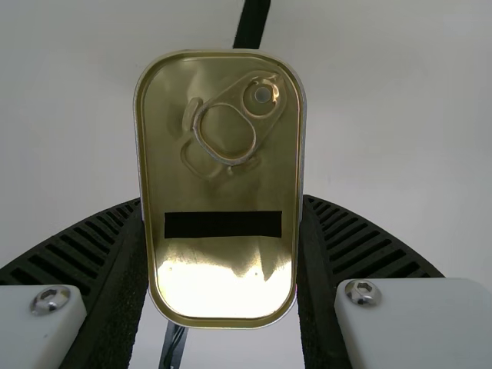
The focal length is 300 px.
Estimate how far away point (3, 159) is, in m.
0.24
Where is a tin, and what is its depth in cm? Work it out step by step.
Location: (224, 188)
Edges: (219, 51), (219, 328)
Span in the image = 328 - 51 = 277 px
Physical span ≈ 9.3 cm
Depth = focal length · physical span / span in the image = 300 · 9.3 / 277 = 10.1 cm
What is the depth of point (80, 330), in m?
0.06
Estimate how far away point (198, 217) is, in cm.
10.0
